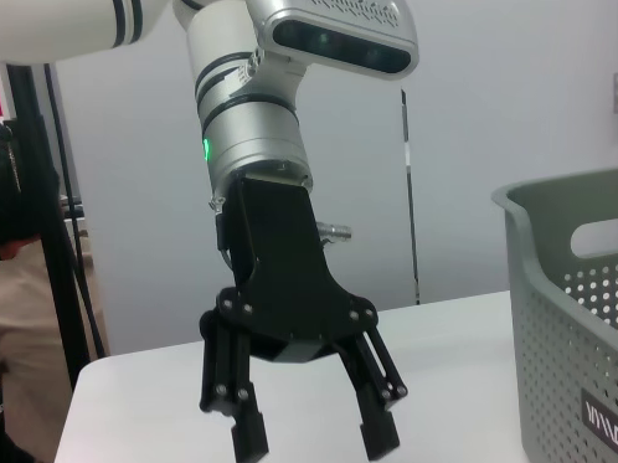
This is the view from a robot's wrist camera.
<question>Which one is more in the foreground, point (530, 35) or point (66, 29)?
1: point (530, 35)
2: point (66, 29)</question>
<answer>2</answer>
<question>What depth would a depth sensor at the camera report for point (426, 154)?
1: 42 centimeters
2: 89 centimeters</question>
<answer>2</answer>
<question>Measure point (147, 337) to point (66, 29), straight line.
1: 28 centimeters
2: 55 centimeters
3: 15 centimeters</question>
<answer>2</answer>
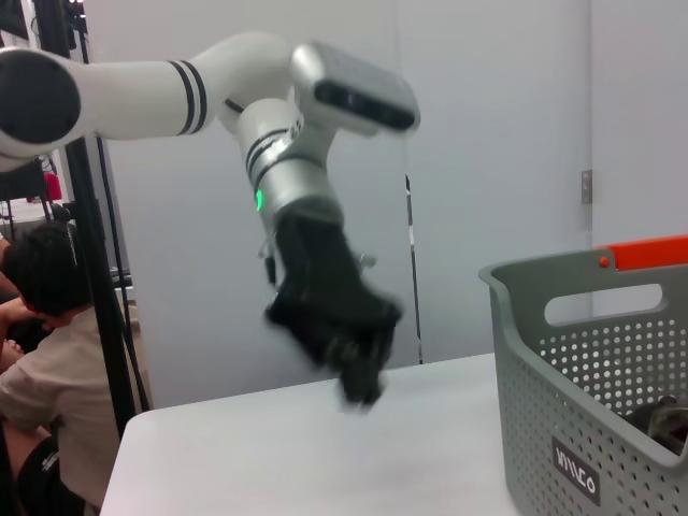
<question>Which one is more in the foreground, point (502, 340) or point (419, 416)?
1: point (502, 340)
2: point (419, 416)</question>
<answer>1</answer>
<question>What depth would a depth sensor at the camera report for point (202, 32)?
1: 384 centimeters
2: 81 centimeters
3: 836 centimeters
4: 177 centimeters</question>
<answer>2</answer>
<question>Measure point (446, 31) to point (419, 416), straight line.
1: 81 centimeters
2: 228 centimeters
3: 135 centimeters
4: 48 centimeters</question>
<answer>4</answer>
